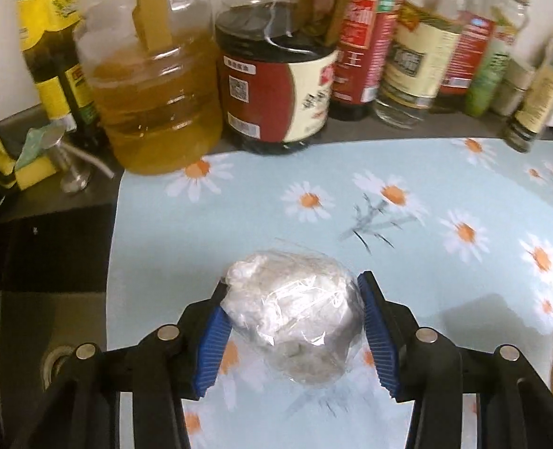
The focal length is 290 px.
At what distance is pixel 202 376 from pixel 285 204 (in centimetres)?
17.4

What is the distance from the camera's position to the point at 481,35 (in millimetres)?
203

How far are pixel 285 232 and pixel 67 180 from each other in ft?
0.73

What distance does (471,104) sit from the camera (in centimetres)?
29.6

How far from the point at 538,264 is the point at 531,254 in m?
0.01

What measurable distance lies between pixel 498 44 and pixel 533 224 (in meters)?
0.21

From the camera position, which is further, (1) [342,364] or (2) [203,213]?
(2) [203,213]

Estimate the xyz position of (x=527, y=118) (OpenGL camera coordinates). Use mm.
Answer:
(311, 129, -244)

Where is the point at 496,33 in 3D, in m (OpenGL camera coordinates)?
(0.249, 0.217, -0.208)

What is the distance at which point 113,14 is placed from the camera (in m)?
0.14

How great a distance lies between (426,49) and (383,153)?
0.11 m

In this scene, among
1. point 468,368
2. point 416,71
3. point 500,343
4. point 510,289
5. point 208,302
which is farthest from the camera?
point 416,71

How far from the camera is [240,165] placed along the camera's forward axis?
0.832ft

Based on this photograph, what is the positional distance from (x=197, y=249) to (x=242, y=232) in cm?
3.7

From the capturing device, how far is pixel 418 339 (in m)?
0.07

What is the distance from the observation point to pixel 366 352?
0.569ft

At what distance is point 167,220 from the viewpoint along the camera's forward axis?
0.22 meters

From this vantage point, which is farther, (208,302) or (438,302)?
(438,302)

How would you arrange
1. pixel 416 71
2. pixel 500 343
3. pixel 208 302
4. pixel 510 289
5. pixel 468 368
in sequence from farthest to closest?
pixel 416 71
pixel 510 289
pixel 500 343
pixel 208 302
pixel 468 368

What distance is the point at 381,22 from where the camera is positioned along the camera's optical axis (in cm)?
18.9

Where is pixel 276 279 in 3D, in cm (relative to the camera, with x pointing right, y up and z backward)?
(0.0, -1.8, -9.6)

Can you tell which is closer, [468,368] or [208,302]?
[468,368]

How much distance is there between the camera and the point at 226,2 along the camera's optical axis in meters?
0.17
